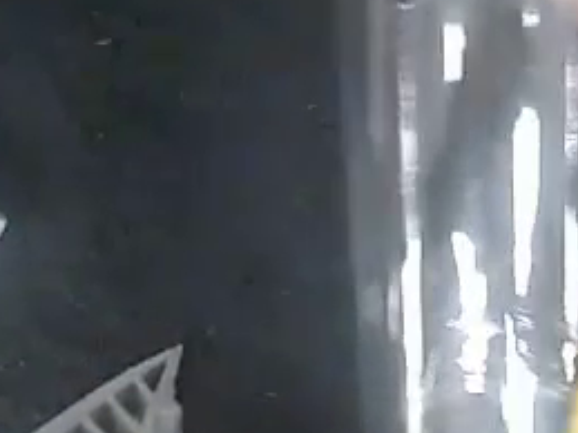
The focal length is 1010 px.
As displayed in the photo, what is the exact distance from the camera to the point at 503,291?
13.5 cm

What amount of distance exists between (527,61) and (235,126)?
0.059 meters

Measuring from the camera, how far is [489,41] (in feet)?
0.422

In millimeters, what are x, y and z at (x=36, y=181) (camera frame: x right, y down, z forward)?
(-44, -6, 177)

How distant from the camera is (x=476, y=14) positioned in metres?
0.128

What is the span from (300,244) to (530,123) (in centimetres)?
5.9

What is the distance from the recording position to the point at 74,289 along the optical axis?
183 mm

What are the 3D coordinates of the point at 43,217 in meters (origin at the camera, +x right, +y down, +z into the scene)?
(-0.043, 0.000, 0.179)

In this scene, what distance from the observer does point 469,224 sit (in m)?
0.135

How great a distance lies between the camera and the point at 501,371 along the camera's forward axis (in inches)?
5.37

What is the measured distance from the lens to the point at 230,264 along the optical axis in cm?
18.0

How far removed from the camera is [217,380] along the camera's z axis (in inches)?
7.39

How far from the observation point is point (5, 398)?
191mm

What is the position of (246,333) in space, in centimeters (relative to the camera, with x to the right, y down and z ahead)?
(-0.8, 2.1, 18.4)
